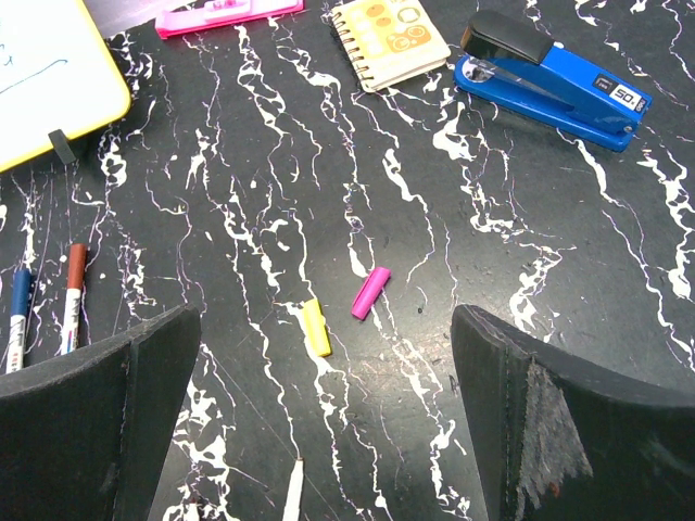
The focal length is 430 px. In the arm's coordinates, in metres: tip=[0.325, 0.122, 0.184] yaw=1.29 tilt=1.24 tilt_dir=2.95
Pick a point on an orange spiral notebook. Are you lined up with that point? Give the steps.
Orange spiral notebook: at (392, 40)
Where the gripper would land if lowered straight down: (384, 367)
Offset right in the image: about 0.019 m
Offset up in the image: about 0.290 m
Image right, in the arm's axes = (cos(yaw), sin(yaw)) = (cos(1.29), sin(1.29)) = (0.277, 0.961)
Image up, in the arm's axes = (-sin(yaw), cos(yaw)) = (-0.961, 0.277)
Move = offset right * image right + offset up * image up = 0.019 * (0.277, 0.961) + 0.290 * (-0.961, 0.277) = (-0.273, 0.099) m
Goal = tip + move = (0.325, 0.122) + (-0.273, 0.099) = (0.052, 0.221) m
Distance to move = sqrt((-0.273)^2 + 0.099^2) = 0.290 m
Lined up (within 0.02 m)? 0.290 >= 0.02, so no
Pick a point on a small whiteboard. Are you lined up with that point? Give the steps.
Small whiteboard: at (61, 80)
Where the gripper would land if lowered straight down: (384, 367)
Offset right in the image: about -0.282 m
Offset up in the image: about 0.258 m
Image right, in the arm's axes = (cos(yaw), sin(yaw)) = (cos(1.29), sin(1.29)) = (0.277, 0.961)
Image up, in the arm's axes = (-sin(yaw), cos(yaw)) = (-0.961, 0.277)
Move = offset right * image right + offset up * image up = -0.282 * (0.277, 0.961) + 0.258 * (-0.961, 0.277) = (-0.326, -0.200) m
Goal = tip + move = (0.325, 0.122) + (-0.326, -0.200) = (-0.001, -0.078) m
Distance to move = sqrt((-0.326)^2 + (-0.200)^2) = 0.382 m
Lined up (within 0.02 m)? 0.382 >= 0.02, so no
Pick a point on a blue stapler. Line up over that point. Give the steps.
Blue stapler: at (513, 65)
Where the gripper would land if lowered straight down: (384, 367)
Offset right in the image: about 0.110 m
Offset up in the image: about 0.216 m
Image right, in the arm's axes = (cos(yaw), sin(yaw)) = (cos(1.29), sin(1.29)) = (0.277, 0.961)
Image up, in the arm's axes = (-sin(yaw), cos(yaw)) = (-0.961, 0.277)
Move = offset right * image right + offset up * image up = 0.110 * (0.277, 0.961) + 0.216 * (-0.961, 0.277) = (-0.177, 0.166) m
Goal = tip + move = (0.325, 0.122) + (-0.177, 0.166) = (0.148, 0.288) m
Distance to move = sqrt((-0.177)^2 + 0.166^2) = 0.243 m
Lined up before moving (within 0.02 m)? 0.243 >= 0.02, so no
